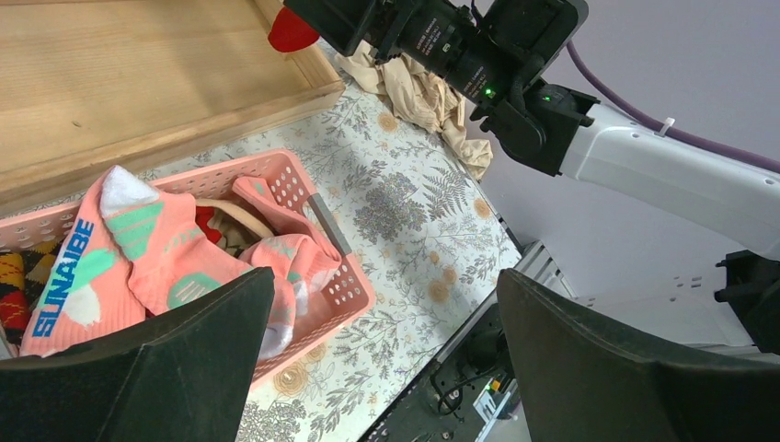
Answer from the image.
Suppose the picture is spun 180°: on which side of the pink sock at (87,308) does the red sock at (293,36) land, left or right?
left
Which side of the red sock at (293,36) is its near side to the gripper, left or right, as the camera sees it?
right
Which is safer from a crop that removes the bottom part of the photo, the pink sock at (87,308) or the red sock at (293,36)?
the red sock
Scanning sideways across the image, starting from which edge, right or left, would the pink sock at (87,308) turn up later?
right
